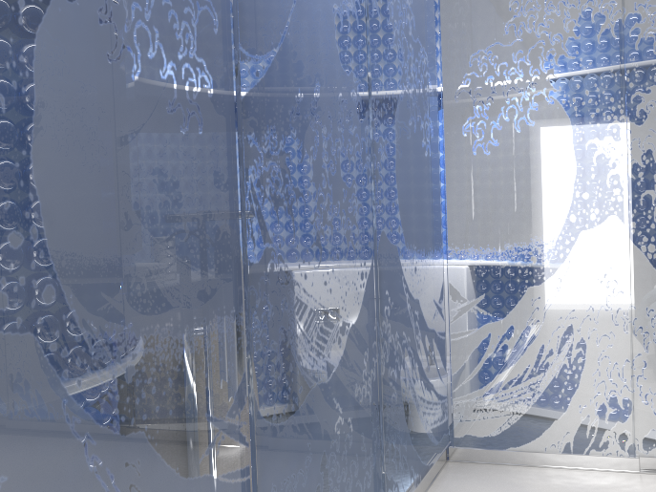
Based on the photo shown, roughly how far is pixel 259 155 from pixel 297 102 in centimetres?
33

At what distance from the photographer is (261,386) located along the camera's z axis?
234cm

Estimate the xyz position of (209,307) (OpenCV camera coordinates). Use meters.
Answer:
(-0.29, 0.15, 2.13)

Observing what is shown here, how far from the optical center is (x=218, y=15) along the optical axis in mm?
2181

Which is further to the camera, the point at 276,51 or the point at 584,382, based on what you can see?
the point at 584,382

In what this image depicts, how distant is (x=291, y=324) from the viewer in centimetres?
254

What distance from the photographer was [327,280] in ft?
9.23

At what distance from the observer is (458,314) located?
4202 mm

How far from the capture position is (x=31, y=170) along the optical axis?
1536 millimetres

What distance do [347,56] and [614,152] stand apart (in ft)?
5.08

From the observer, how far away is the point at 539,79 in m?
3.97

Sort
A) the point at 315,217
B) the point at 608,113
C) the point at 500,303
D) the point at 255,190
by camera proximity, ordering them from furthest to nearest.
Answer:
1. the point at 500,303
2. the point at 608,113
3. the point at 315,217
4. the point at 255,190

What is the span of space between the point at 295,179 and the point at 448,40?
1.87m

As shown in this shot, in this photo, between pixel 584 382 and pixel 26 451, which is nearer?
pixel 26 451

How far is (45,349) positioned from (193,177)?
0.63 metres

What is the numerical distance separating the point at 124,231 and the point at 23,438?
0.47 meters

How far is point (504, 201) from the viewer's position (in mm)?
4076

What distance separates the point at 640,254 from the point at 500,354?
2.72 feet

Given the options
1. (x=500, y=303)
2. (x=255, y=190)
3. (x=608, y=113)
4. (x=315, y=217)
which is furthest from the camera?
(x=500, y=303)

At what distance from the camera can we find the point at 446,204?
418cm

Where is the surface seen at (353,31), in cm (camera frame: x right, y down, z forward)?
(10, -79, 310)

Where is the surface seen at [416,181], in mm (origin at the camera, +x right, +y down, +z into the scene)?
(403, -294, 3812)

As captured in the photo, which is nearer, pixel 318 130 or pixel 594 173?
pixel 318 130
